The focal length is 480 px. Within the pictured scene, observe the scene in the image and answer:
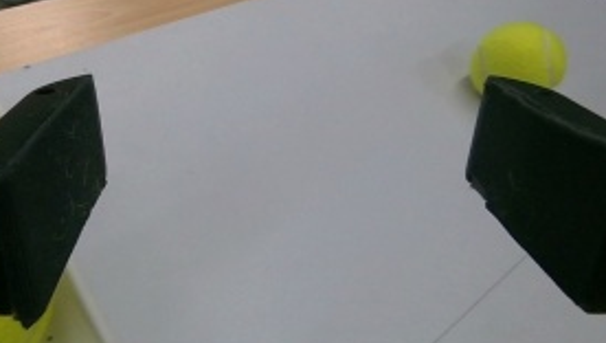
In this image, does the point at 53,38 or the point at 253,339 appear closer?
the point at 253,339

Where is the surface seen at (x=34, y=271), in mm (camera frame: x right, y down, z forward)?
(-43, 16, 73)

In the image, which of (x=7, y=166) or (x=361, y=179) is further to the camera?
(x=361, y=179)

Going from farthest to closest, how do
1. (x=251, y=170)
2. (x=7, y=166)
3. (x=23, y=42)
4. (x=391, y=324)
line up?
(x=23, y=42) → (x=251, y=170) → (x=391, y=324) → (x=7, y=166)

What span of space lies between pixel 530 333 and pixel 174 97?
266 mm

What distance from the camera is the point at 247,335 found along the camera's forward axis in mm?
247

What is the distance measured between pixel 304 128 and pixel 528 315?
7.05 inches

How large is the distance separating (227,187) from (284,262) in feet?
0.195

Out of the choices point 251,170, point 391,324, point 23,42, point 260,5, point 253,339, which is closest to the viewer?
point 253,339

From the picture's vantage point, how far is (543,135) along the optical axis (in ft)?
0.283

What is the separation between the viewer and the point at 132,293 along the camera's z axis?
0.245m

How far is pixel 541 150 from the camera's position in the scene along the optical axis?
0.087 m

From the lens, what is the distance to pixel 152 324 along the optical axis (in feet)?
0.781

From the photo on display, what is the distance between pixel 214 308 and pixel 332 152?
0.137 m

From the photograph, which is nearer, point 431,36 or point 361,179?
point 361,179

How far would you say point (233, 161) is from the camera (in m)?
0.311

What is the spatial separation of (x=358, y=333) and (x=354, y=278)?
31mm

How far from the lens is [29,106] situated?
82mm

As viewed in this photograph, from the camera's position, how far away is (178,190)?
0.288 metres

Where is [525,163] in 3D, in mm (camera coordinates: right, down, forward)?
(40, -2, 91)

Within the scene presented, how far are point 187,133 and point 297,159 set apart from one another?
3.01 inches

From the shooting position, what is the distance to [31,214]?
7.2 centimetres

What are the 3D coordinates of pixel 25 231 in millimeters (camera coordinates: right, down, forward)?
(-43, 9, 70)
